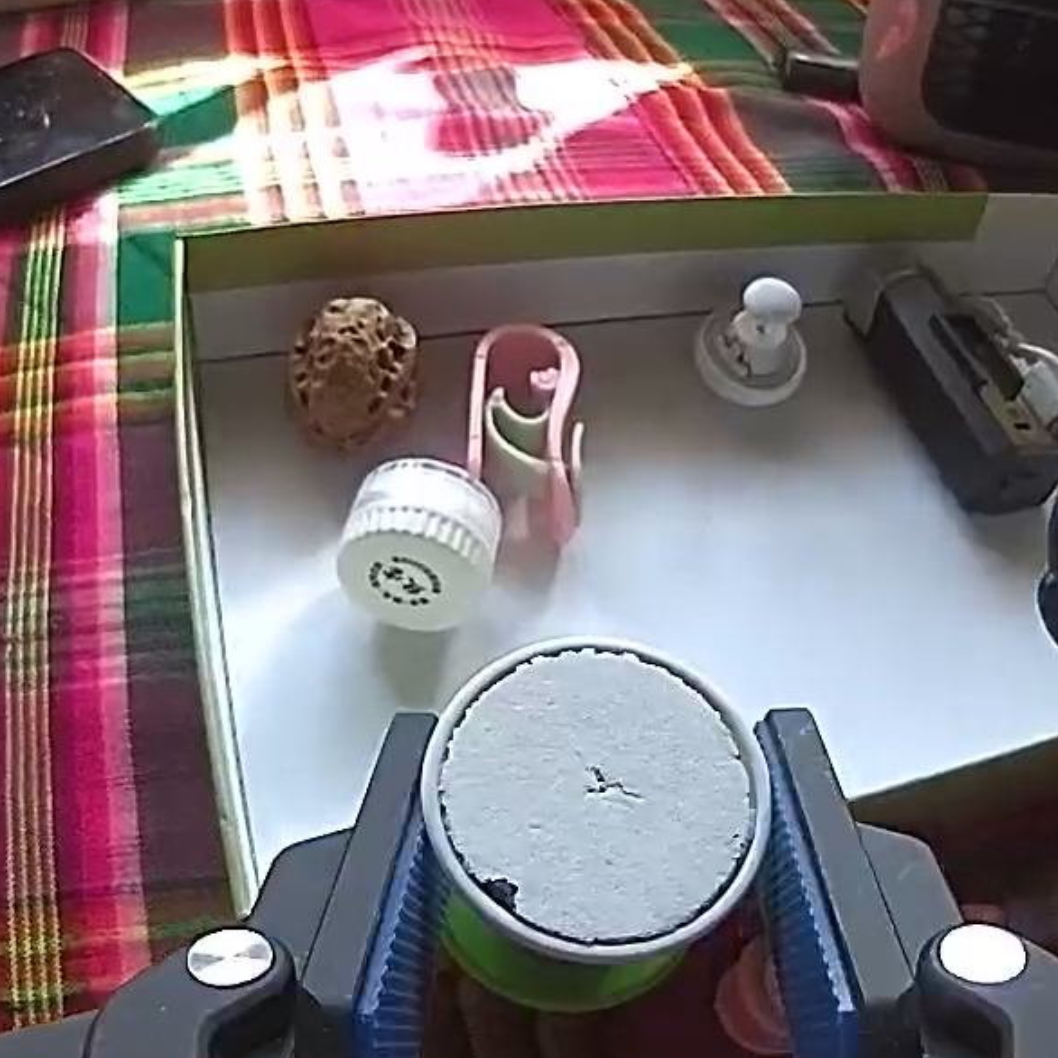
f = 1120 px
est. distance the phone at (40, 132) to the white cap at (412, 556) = 190mm
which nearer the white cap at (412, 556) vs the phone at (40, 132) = the white cap
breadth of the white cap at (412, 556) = 26mm
